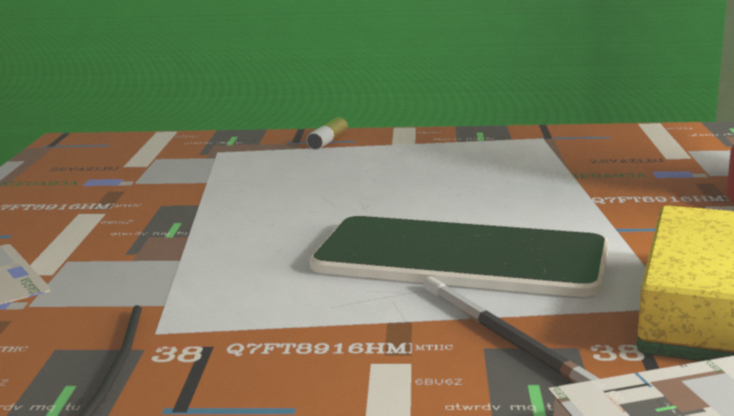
[request] How much farther into the scene does the battery at (326, 133) lie than the phone at (466, 256)? Answer in centimetres. Just the number.
[reply] 23.9
[request] How much farther into the scene does pixel (305, 175) lie than pixel (442, 361)? Answer in centimetres. Just the number.
[reply] 26.8
[request] How much farther into the scene does pixel (267, 268) lie than the pencil at (509, 333)? Answer in centimetres. Just the number.
[reply] 9.7
[request] How much farther into the scene does pixel (680, 174) lie than pixel (125, 337)? Answer in centimetres. Just the number.
[reply] 22.0
[request] Estimate how far from the lens pixel (389, 227) is. Answer in centimetres. Just the number.
[reply] 58.7
